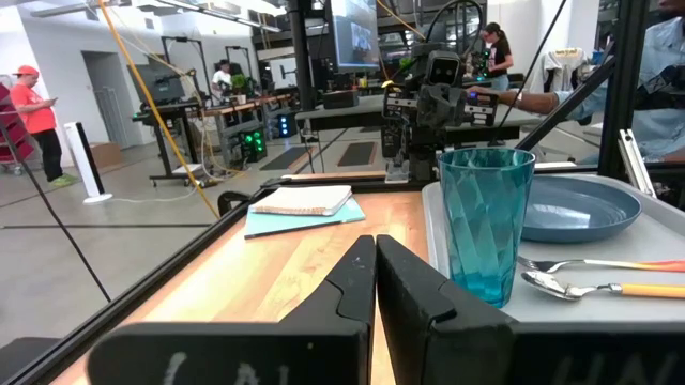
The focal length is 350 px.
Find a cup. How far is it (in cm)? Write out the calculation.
Pixel: (486, 174)
Opposite edges: (446, 217), (521, 231)
Apparent span = √((521 − 446)² + (231 − 217)²) = 76 px
Physical span ≈ 7.2 cm
Distance = focal length × physical span ÷ apparent span = 350 × 7.2 ÷ 76 = 33.2 cm
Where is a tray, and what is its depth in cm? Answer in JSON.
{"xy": [650, 241], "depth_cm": 45.2}
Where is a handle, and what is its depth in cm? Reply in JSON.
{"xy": [640, 290], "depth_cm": 35.5}
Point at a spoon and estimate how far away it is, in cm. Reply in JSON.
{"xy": [538, 278], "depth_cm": 38.5}
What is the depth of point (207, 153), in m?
5.01
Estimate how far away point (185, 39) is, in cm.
502.1
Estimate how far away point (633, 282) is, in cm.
37.6
